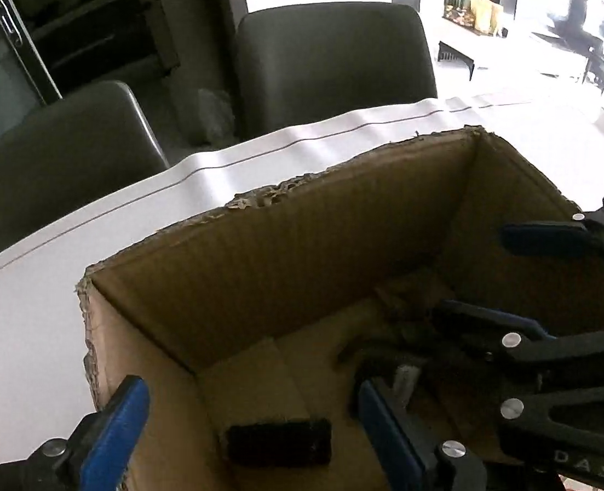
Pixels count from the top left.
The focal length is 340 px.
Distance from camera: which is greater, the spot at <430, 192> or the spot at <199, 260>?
spot at <430, 192>
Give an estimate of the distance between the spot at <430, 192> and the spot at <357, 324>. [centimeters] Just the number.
11.4
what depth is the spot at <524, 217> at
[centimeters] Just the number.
17.2
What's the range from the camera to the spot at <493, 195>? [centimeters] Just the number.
18.9
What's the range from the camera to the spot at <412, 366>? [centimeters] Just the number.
20.7
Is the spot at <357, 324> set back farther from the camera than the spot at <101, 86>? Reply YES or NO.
NO.
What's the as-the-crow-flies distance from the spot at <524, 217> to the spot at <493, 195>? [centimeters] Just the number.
2.6
